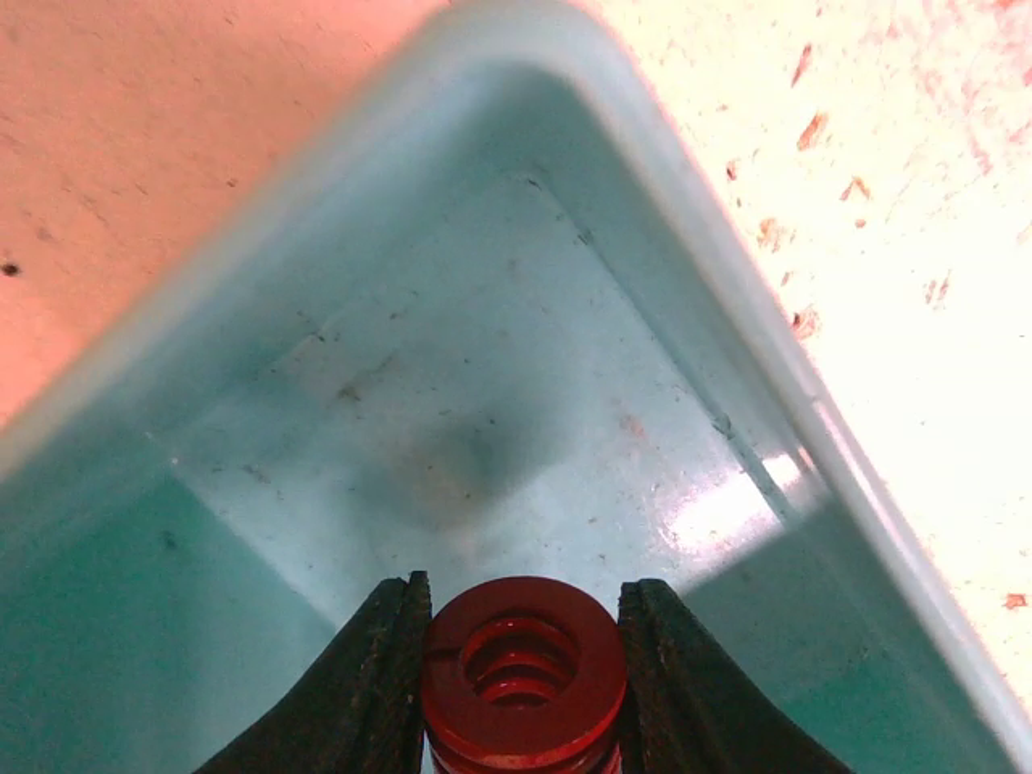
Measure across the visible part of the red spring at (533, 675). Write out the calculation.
True size ≈ 2.6 cm
Endpoints: (423, 675), (624, 675)
Size in pixels = 624 − 423 = 201 px
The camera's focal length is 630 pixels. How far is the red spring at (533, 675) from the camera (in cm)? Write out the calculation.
Depth = focal length × true size ÷ size in pixels = 630 × 2.6 ÷ 201 = 8.1 cm
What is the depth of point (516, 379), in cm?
11.4
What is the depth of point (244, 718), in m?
0.105
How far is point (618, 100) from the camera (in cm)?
10.0
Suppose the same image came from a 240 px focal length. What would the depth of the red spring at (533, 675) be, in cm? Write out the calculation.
Depth = focal length × true size ÷ size in pixels = 240 × 2.6 ÷ 201 = 3.1 cm
